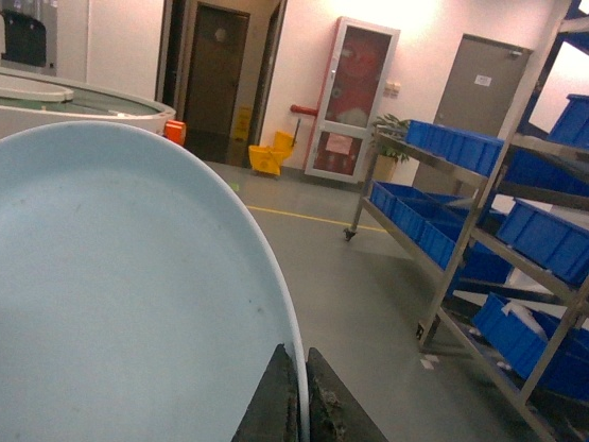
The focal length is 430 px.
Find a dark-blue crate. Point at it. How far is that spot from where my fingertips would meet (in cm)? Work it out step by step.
Where the fingertips would meet: at (293, 361), depth ≈ 10.1 cm
Dark-blue crate: at (542, 236), depth ≈ 159.5 cm
Ahead = object depth − fingertip depth = 159.5 − 10.1 = 149.4 cm
Right of the fingertips ≈ 107.4 cm
Down from the fingertips ≈ -13.0 cm
Total distance = √(ahead² + right² + down²) = √(149.4² + 107.4² + (-13.0)²) = 184.5 cm
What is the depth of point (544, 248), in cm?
157.1
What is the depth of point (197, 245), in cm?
12.7
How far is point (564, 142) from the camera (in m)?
1.59
